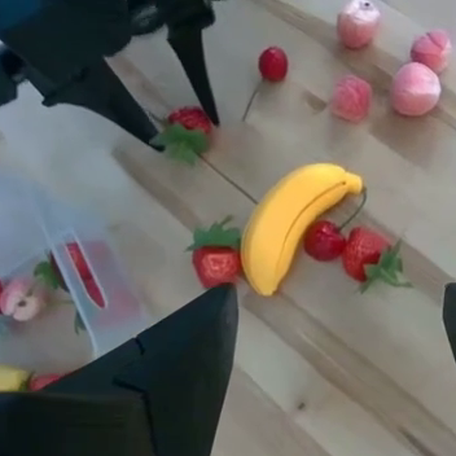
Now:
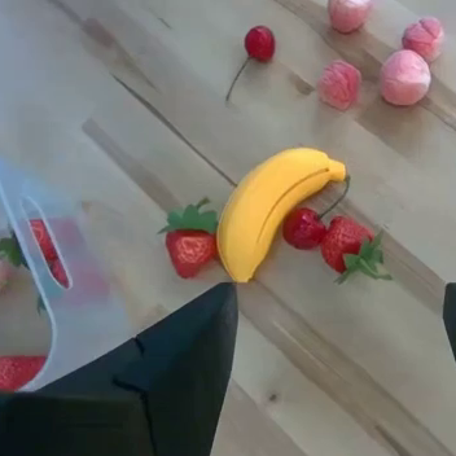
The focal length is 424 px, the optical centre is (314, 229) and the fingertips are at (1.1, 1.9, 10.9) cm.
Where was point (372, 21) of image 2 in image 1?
[380, 36]
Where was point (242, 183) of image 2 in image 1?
[263, 200]
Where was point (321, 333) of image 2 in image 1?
[345, 341]
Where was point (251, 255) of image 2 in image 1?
[274, 269]
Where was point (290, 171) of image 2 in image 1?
[309, 186]
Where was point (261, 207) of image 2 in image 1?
[282, 222]
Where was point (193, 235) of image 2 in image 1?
[218, 251]
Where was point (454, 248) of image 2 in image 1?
out of view
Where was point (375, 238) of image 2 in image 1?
[394, 247]
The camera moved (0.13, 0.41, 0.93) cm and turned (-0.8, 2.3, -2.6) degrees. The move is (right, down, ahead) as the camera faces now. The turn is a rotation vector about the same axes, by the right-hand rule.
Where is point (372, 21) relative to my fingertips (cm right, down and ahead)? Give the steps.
Match in image 1: (380, 36)
Lens distortion: small
Without the rotation = (380, 36) rotated by (0.8, -2.3, 2.6) degrees = (372, 33)
Disparity in y = 33 - 21 = 12 px
Pixels from centre = 33 - 229 = -196 px
Depth = (focal length × move down - pixels from centre × move ahead) / disparity = (424 × 0.41 - (-196) × 0.93) / 12 = (173.84 - (-182.28)) / 12 = 356.12 / 12 = 29.7 cm
Right of the camera = (x - centre x) × depth / focal length = (372 - 314) × 29.7 / 424 = 4.1 cm
Down from the camera = (y - centre y) × depth / focal length = (21 - 229) × 29.7 / 424 = -14.6 cm
From the fingertips = (right, down, depth) - fingertips = (4.1, -14.6, 29.7) - (1.1, 1.9, 10.9) = (3.0, -16.5, 18.8) cm
If I closed now, would that point be between the fingertips? no
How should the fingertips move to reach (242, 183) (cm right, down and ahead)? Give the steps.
Match in image 1: (263, 200)
Lens distortion: small
Without the rotation = (263, 200) rotated by (0.8, -2.3, 2.6) degrees = (247, 191)
Disparity in y = 191 - 183 = 8 px, too small to triangulate
Estimated depth ≈ 25.4 cm
Right of the camera = (x - centre x) × depth / focal length = (242 - 314) × 25.4 / 424 = -4.3 cm
Down from the camera = (y - centre y) × depth / focal length = (183 - 229) × 25.4 / 424 = -2.8 cm
From the fingertips = (right, down, depth) - fingertips = (-4.3, -2.8, 25.4) - (1.1, 1.9, 10.9) = (-5.4, -4.7, 14.5) cm
If I closed now, would that point be between the fingertips? no
